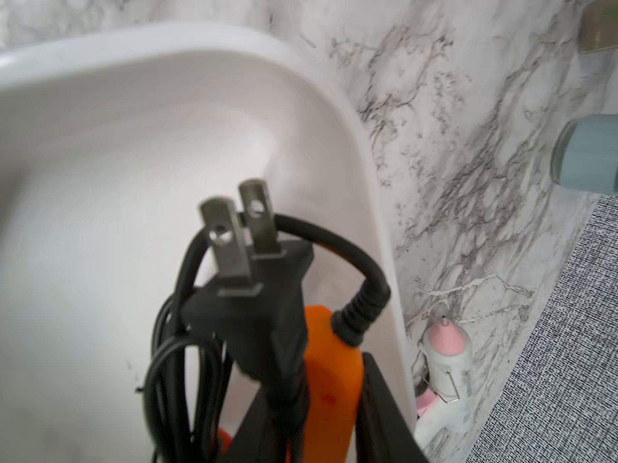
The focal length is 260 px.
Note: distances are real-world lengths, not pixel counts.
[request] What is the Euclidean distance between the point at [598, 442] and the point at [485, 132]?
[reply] ~19.0 inches
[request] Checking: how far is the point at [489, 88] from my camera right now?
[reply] ~8.4 inches
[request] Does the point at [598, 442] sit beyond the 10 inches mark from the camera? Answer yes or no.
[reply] Yes
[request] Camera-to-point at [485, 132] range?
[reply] ~9.0 inches
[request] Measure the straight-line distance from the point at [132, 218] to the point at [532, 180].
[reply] ~15.5 inches
